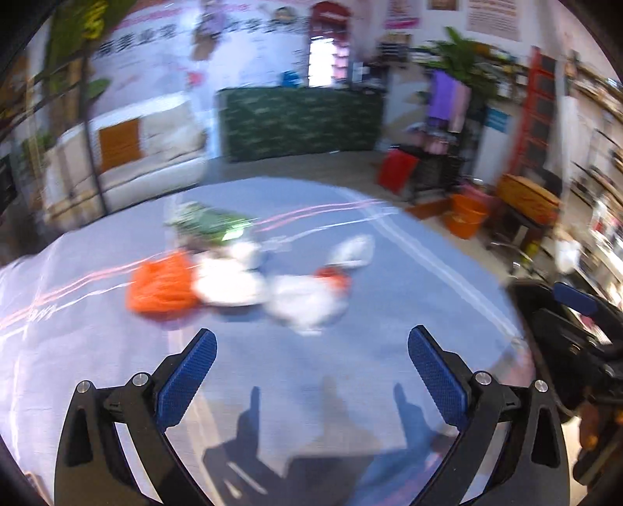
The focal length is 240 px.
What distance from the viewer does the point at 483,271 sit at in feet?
0.899

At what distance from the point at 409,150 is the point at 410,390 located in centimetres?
171.8

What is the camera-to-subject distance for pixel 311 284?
227mm

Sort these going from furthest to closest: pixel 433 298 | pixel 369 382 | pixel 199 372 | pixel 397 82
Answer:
pixel 397 82
pixel 433 298
pixel 369 382
pixel 199 372

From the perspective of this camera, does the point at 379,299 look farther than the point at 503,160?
No

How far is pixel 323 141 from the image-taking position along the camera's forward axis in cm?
226.9

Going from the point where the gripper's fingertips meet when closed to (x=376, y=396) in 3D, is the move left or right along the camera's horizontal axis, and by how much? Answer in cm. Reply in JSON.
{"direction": "right", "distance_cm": 4.8}

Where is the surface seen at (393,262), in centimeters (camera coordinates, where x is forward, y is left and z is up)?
(28.6, -10.0, -0.1)

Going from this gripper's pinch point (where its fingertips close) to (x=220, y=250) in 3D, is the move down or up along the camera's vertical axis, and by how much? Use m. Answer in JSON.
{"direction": "up", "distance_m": 0.047}

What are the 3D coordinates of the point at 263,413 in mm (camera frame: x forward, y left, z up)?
(140, 34, -106)

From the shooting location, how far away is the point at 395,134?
7.882 feet

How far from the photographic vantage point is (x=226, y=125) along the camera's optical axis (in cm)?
174.1

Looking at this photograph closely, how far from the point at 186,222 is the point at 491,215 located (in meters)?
2.214

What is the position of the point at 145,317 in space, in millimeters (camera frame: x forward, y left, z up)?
(198, 173, -57)

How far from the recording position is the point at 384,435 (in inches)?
5.06

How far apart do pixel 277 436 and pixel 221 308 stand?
0.438 feet

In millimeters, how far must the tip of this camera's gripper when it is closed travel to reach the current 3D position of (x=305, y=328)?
81

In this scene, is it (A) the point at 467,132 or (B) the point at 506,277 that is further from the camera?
(A) the point at 467,132

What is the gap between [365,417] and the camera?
0.460ft

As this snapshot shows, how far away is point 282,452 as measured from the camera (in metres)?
0.118

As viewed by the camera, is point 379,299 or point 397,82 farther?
point 397,82

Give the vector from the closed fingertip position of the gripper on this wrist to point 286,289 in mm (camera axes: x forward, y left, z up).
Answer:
(93, 25, 9)

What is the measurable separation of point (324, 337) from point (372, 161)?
240.7cm

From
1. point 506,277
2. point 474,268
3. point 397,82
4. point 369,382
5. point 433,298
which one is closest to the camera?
point 369,382

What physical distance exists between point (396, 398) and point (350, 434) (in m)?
0.046

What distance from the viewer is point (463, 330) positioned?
0.653ft

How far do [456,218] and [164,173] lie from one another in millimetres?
1876
